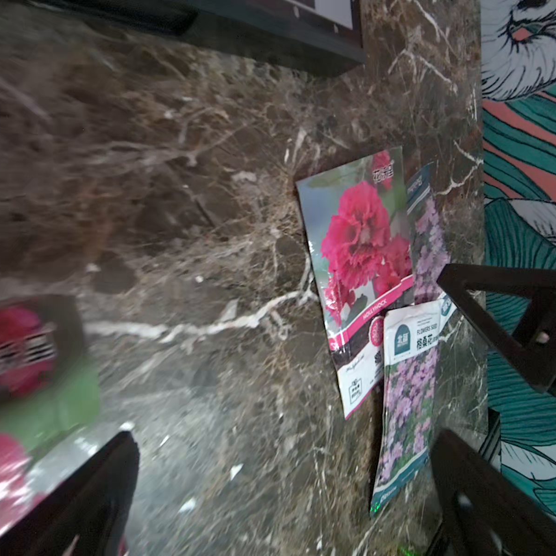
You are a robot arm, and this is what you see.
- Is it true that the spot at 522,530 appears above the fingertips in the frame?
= no
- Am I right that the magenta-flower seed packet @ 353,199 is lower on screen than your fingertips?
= no
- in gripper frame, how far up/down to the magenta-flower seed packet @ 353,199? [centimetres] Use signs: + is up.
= 3.2
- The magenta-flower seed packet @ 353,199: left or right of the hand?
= right
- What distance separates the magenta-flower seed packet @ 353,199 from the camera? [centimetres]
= 21.4
